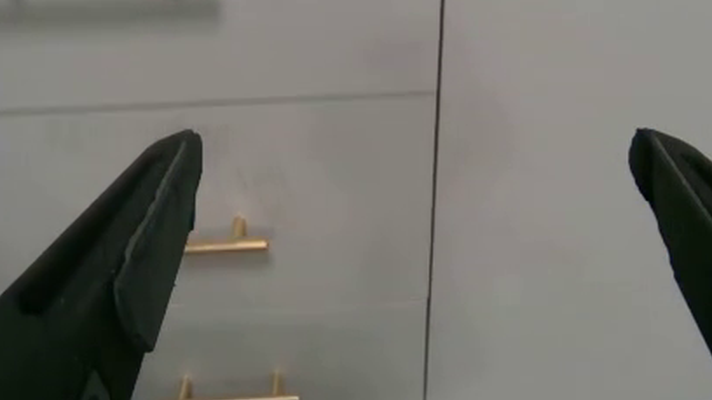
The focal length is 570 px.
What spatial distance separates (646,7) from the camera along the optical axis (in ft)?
1.046

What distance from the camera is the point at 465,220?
0.446 metres

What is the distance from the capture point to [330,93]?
36.0 cm

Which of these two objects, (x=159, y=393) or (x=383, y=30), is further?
(x=159, y=393)

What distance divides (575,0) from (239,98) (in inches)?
8.36

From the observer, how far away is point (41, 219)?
436mm

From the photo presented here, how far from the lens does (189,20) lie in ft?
1.061

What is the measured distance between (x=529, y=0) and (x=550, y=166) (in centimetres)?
13.5

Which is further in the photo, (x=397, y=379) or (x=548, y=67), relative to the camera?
(x=397, y=379)

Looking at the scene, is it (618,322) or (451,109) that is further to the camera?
(618,322)

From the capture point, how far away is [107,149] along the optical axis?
39.0cm

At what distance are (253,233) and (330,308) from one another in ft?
0.383

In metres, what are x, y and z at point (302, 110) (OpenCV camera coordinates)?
(-0.034, -0.058, 0.370)

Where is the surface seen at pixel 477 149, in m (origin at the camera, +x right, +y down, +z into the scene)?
(0.085, -0.036, 0.394)

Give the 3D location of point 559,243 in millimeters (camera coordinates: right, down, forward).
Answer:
(169, 36, 467)

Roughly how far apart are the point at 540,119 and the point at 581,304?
0.234 metres

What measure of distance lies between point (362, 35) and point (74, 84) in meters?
0.181

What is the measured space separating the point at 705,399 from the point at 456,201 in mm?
517

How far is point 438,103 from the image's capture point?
36.8cm

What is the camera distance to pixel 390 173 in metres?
0.409

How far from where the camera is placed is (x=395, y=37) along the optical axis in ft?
1.091
